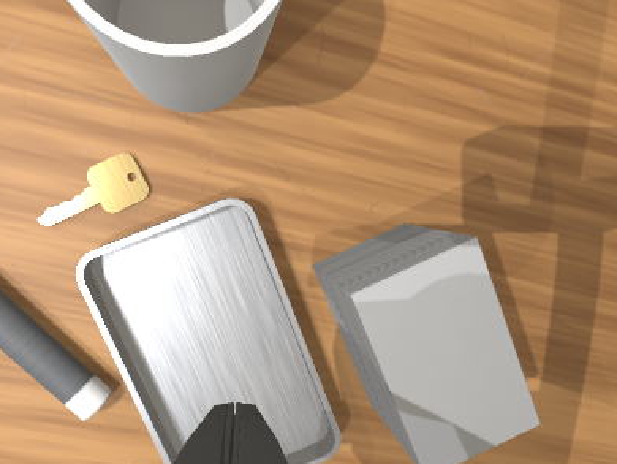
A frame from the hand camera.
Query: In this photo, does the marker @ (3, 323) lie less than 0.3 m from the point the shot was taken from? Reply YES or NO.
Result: YES
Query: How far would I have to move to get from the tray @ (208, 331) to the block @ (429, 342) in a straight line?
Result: 0.109 m
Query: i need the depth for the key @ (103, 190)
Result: 0.224 m
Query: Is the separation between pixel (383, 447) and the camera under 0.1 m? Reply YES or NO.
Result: NO
